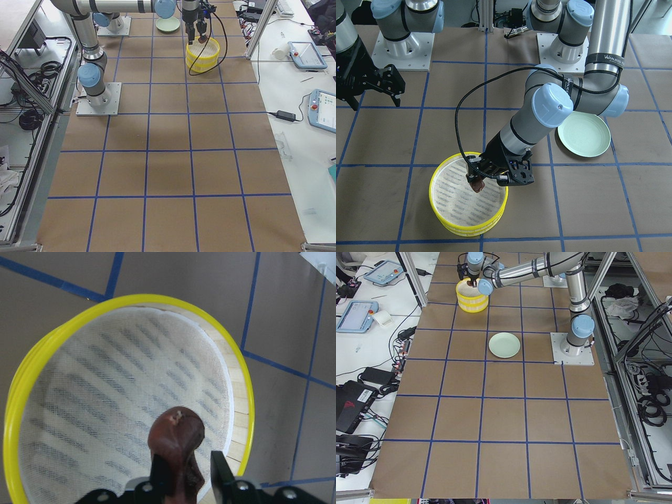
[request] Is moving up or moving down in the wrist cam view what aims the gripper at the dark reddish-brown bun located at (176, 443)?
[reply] Up
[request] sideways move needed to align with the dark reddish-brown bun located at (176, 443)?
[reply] Left 0.9 cm
